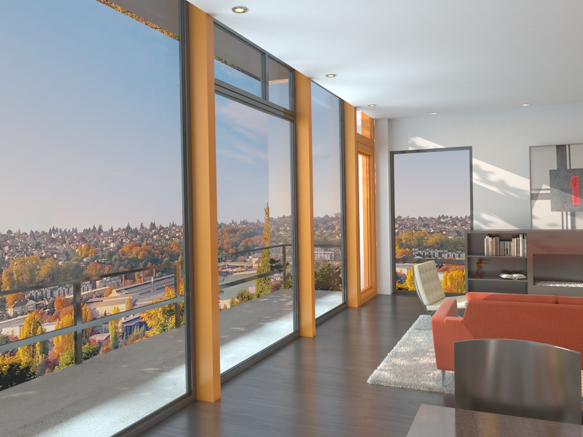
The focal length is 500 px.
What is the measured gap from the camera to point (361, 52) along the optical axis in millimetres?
5159

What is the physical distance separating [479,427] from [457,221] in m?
7.20

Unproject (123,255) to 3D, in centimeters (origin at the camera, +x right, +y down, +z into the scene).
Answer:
(-114, 28, 344)

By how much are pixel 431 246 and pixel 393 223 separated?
793mm

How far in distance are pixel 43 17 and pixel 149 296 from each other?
1.93 m

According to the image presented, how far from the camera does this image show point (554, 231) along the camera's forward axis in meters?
7.47

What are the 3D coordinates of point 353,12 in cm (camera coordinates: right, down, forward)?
(50, -164, 412)

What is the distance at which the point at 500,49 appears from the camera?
517 centimetres

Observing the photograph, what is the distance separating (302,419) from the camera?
3726 millimetres

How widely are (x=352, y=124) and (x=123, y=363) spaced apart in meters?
5.50

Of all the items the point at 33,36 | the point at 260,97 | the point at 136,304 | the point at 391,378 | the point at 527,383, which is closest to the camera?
the point at 527,383

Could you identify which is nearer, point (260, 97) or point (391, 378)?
point (391, 378)

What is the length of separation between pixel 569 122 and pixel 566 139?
28 cm

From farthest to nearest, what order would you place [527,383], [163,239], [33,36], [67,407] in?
[163,239] > [67,407] > [33,36] > [527,383]

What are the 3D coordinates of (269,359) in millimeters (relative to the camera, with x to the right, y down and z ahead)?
(-227, 1507, 5236)

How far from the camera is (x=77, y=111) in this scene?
3086 mm

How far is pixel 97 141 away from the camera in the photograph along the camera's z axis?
10.6 ft

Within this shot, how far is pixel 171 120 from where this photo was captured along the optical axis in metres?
3.94

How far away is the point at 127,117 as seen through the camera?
11.4ft

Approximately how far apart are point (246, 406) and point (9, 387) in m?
1.84

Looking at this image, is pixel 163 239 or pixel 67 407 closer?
pixel 67 407

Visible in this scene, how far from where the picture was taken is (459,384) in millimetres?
2148

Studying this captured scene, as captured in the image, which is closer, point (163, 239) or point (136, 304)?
point (136, 304)
